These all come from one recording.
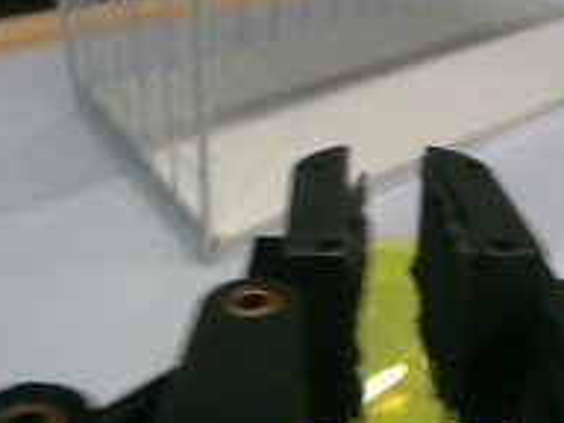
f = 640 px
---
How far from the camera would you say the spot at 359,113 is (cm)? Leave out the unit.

37.7

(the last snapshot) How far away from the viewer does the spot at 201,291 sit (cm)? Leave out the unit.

28.6

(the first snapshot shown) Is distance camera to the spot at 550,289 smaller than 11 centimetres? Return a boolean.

true

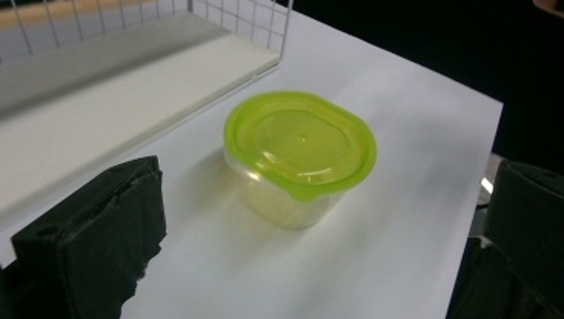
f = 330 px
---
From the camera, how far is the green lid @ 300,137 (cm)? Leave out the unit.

23.8

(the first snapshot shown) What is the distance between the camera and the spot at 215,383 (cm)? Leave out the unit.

6.1

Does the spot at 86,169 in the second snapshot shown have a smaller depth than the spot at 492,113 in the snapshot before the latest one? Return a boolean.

true

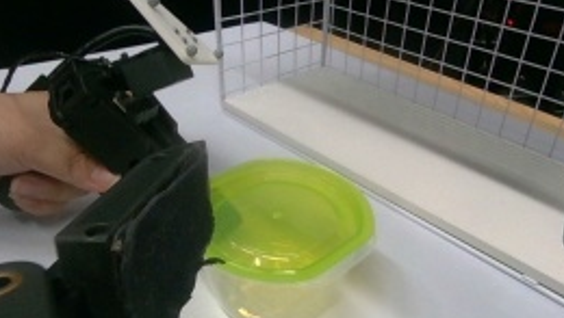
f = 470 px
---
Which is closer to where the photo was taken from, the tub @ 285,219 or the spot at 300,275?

spot at 300,275

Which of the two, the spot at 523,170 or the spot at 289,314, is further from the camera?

spot at 523,170

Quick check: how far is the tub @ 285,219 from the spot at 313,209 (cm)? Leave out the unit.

1.9

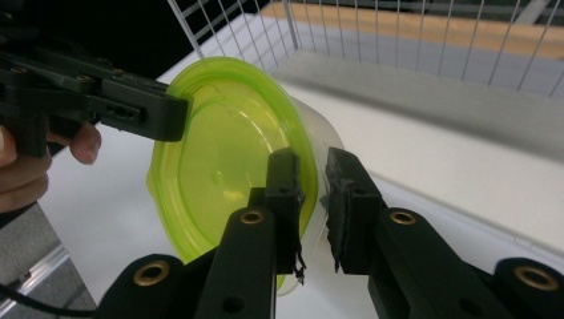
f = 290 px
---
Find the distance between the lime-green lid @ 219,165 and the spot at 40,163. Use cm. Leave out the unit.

12.6

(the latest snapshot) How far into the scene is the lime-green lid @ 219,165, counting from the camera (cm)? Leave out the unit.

14.5

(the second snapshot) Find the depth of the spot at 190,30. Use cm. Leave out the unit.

41.9

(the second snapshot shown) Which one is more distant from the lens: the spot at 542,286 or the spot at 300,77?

spot at 300,77

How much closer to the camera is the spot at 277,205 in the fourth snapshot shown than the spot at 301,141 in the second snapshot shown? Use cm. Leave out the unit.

16.1

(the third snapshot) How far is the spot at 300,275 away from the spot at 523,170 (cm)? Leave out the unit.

26.8

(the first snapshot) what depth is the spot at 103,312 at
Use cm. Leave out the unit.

27.5

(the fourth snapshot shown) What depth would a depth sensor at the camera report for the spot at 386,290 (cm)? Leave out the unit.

6.9

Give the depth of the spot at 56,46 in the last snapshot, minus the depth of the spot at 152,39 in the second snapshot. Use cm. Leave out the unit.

-21.8

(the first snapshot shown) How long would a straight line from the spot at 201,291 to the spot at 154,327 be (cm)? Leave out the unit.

2.6

